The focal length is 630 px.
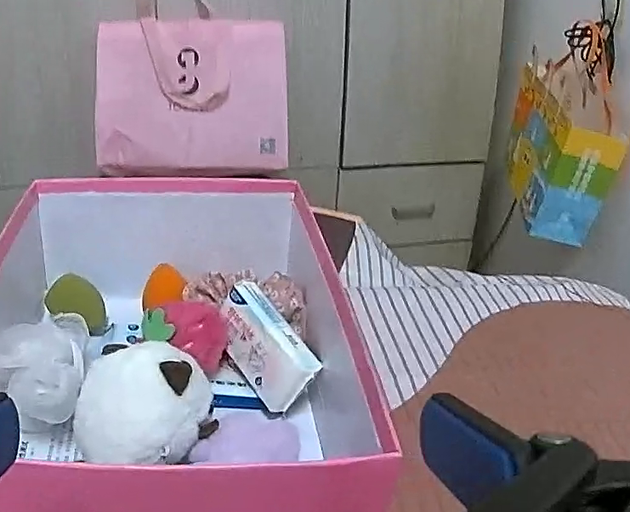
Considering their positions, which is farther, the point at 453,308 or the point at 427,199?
the point at 427,199

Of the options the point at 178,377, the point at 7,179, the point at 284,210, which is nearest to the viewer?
the point at 178,377

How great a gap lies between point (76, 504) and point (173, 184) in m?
0.291

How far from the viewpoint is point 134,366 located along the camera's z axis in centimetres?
32.4

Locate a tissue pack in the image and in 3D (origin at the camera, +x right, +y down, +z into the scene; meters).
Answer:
[269,351], at (-0.028, 0.060, 0.395)

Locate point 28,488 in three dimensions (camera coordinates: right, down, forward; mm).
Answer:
(-108, 92, 216)

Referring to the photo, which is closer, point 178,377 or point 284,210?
point 178,377

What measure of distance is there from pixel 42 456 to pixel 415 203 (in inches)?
44.46

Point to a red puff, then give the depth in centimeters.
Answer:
[197,326], 39.3 centimeters

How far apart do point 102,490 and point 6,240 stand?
0.724ft

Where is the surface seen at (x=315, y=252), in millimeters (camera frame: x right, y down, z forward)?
(0, -3, 415)

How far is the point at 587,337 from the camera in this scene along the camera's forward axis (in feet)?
1.757

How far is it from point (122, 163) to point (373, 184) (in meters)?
0.554

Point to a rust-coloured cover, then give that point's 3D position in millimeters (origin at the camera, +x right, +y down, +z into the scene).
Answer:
[563, 389], at (199, 104, 467)

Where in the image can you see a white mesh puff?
(40,364)

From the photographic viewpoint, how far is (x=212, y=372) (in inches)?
15.54

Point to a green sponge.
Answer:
[77,300]

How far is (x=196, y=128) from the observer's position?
3.308ft

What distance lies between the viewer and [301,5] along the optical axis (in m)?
1.103

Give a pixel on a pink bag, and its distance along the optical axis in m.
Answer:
(193,100), 1.005 m

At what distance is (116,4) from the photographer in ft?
3.287

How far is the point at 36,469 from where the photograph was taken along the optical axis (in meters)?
0.211

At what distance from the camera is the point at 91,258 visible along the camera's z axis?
48.3cm
